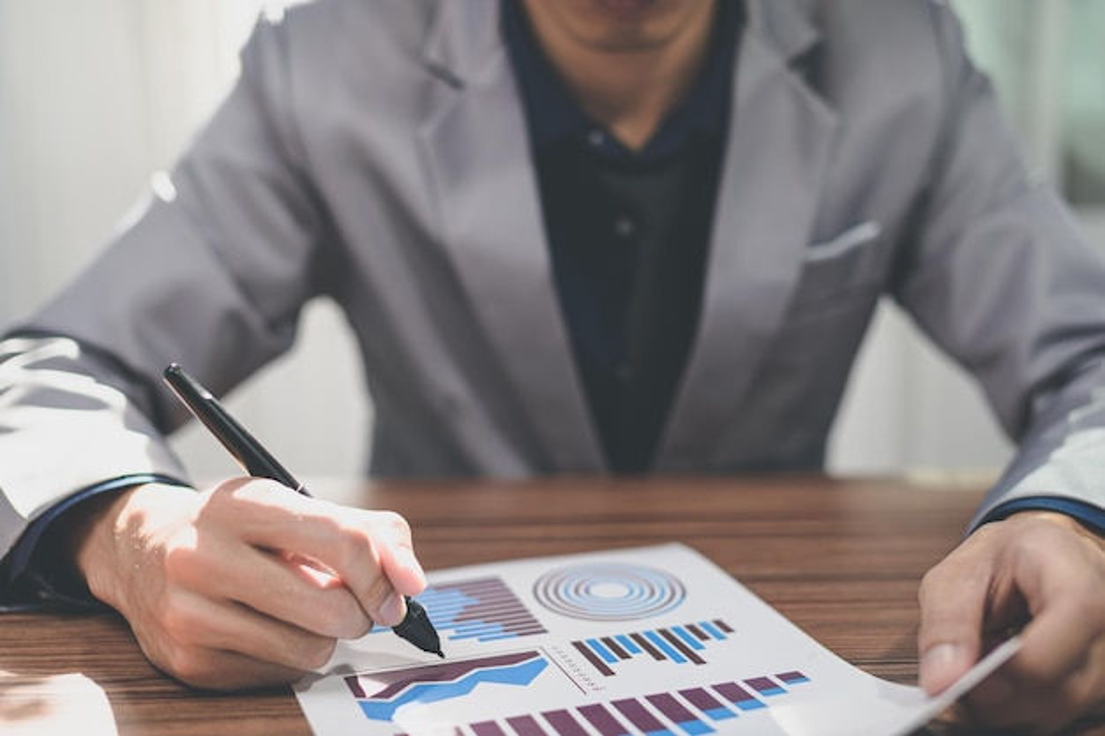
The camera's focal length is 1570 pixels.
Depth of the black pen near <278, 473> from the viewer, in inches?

20.1 in

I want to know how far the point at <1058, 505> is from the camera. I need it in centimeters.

54.6 cm

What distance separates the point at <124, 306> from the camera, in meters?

0.718 m

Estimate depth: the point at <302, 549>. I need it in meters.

0.476 m

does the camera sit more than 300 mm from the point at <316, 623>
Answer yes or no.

yes

